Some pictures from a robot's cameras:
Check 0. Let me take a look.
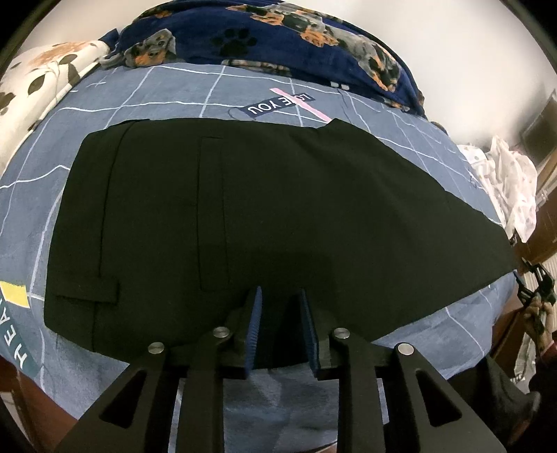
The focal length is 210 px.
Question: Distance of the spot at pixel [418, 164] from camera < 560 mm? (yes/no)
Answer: Yes

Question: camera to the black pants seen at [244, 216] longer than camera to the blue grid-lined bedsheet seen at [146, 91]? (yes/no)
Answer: No

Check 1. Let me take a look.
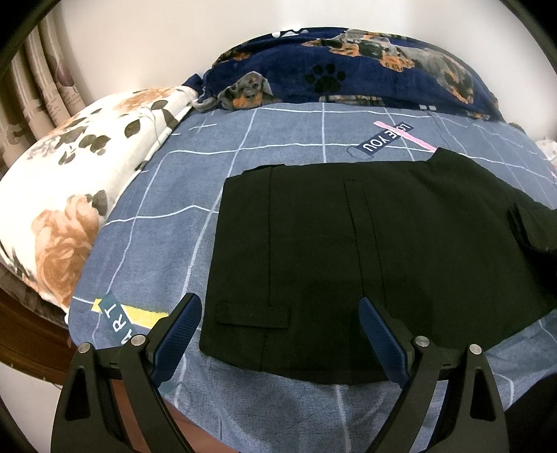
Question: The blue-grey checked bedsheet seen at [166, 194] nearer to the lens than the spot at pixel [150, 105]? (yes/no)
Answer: Yes

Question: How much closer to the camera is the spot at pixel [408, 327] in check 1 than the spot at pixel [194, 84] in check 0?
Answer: 127 mm

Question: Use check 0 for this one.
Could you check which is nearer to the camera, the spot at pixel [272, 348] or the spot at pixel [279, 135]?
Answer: The spot at pixel [272, 348]

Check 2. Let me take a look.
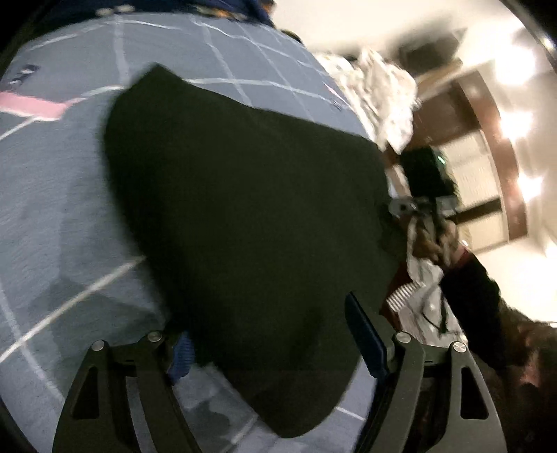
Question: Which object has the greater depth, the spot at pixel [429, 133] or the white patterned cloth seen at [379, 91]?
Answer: The spot at pixel [429, 133]

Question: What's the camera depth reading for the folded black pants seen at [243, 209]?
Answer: Roughly 127 mm

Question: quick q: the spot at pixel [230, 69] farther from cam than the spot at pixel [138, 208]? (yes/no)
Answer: Yes

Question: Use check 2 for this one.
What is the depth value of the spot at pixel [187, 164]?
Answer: Roughly 111 mm

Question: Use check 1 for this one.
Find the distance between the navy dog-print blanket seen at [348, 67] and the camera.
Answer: Roughly 303 mm

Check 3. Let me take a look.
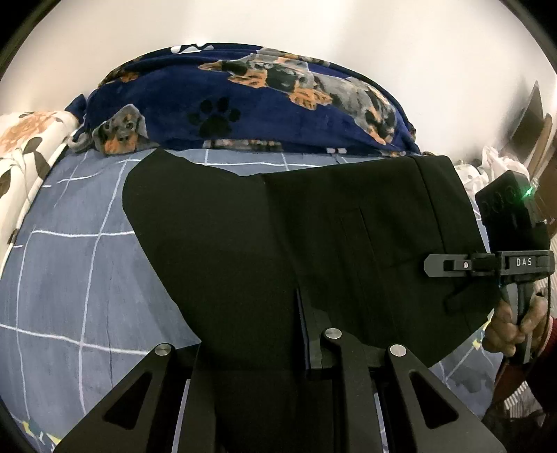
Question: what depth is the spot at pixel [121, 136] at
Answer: Roughly 248 mm

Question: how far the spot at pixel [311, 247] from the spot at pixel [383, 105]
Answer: Roughly 414 mm

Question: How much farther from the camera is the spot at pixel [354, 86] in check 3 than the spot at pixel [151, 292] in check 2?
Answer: 261 mm

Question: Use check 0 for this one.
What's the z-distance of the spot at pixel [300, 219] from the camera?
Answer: Roughly 149 mm

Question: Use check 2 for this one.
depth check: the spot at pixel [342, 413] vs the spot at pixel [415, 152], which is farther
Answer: The spot at pixel [415, 152]

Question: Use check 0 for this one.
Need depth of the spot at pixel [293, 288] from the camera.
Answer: Roughly 127 mm

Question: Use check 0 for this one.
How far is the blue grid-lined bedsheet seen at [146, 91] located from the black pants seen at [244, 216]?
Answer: Roughly 272 mm

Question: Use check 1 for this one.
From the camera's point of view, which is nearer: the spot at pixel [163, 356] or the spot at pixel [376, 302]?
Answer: The spot at pixel [163, 356]

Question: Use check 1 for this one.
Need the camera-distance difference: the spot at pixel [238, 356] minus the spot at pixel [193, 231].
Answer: Roughly -86 mm

